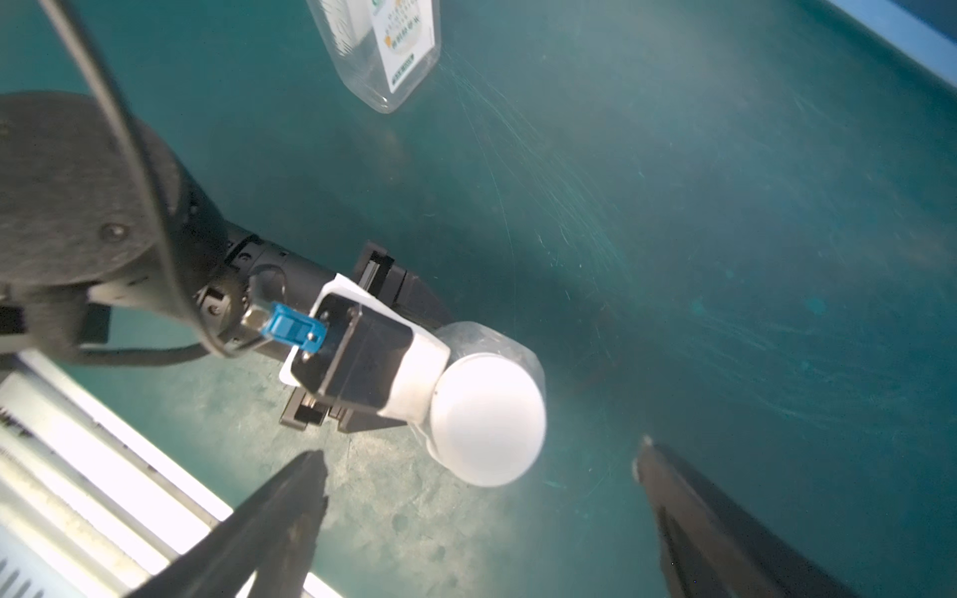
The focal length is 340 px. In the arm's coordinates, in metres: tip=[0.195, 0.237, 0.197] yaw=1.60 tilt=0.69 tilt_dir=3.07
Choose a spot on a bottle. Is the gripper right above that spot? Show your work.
Bottle: pixel (380, 36)
Spot straight below the gripper: (462, 400)
Gap right in the image ~ -0.067 m
Gap up in the image ~ 0.245 m
Image right, in the arm's axes = (cos(yaw), sin(yaw)) = (cos(1.60), sin(1.60)) = (-0.029, 1.000)
Image up, in the arm's axes = (-sin(yaw), cos(yaw)) = (-1.000, -0.029)
Move = gap right * image right + gap up * image up = -0.067 * (-0.029, 1.000) + 0.245 * (-1.000, -0.029) = (-0.243, -0.074) m
New position = tip + move = (0.195, 0.237) + (-0.243, -0.074) = (-0.048, 0.163) m
Distance to move = sqrt((-0.243)**2 + (-0.074)**2) = 0.254 m
Lined up (within 0.02 m)? 0.254 >= 0.02, so no
